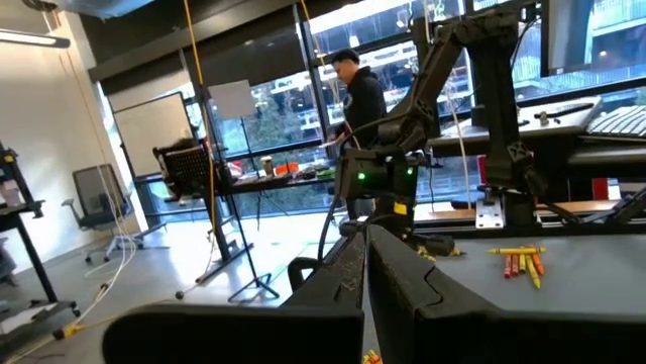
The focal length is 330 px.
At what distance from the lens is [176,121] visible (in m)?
3.792

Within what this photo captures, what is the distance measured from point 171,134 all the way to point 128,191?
103.8 cm

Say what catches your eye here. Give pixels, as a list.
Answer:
- person (358,91)

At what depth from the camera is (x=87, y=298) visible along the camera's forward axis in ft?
9.588

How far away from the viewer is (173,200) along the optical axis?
258.7 centimetres

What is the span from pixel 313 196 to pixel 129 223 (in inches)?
93.83

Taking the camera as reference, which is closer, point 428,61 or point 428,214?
point 428,61

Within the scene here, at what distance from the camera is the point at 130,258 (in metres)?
3.767

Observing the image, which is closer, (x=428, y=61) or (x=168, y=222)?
(x=428, y=61)

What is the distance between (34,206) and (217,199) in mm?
1350

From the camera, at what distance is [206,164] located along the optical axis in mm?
2293

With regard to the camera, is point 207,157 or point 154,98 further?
point 154,98

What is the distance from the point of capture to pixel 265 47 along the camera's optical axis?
3407mm

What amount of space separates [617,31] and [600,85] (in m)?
0.408

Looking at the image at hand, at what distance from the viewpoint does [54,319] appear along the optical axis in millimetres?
2662

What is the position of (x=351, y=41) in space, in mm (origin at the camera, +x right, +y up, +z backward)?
(252, 1401, -3189)

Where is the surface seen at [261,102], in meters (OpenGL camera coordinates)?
(-0.722, 0.930, -3.679)

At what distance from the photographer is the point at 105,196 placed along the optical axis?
3.947 m
